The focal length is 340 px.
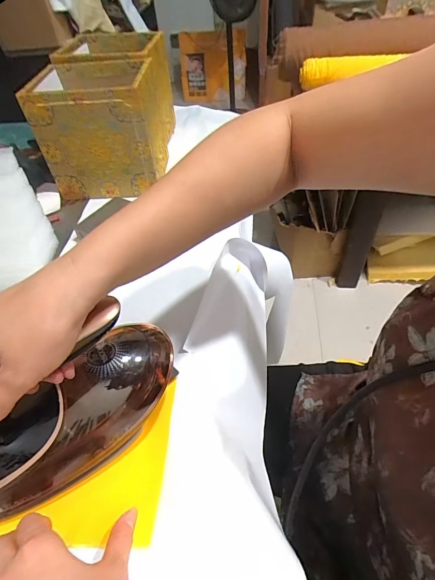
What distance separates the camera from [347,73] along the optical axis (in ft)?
2.96

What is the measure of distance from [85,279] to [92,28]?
1.39 meters

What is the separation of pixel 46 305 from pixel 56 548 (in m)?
0.15

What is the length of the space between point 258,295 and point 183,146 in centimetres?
59.2

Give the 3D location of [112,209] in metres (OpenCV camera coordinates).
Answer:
(-0.179, -0.136, 0.581)

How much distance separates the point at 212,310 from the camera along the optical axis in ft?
1.44

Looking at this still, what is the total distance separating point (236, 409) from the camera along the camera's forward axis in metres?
0.35

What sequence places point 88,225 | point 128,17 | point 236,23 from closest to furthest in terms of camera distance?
point 88,225, point 128,17, point 236,23

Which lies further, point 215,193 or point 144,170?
point 144,170

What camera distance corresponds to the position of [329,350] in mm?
1215

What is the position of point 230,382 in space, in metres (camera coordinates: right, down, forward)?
(0.014, 0.100, 0.368)

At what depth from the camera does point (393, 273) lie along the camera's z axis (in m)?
1.39

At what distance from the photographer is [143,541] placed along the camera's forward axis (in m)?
0.28

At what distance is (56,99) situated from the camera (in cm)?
51.4

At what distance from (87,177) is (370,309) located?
1.13 metres

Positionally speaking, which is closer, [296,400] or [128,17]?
[296,400]

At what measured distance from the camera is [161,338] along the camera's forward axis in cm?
35.6

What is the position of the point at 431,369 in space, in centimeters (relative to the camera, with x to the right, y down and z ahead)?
(12.4, 4.6, 19.9)

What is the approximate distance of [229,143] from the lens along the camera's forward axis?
281 millimetres

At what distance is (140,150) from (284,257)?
1.008 ft

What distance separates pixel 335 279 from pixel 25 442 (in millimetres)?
1320

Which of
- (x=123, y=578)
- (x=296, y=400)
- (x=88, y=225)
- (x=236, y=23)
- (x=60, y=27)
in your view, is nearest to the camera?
(x=123, y=578)

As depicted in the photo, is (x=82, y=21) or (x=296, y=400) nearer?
(x=296, y=400)
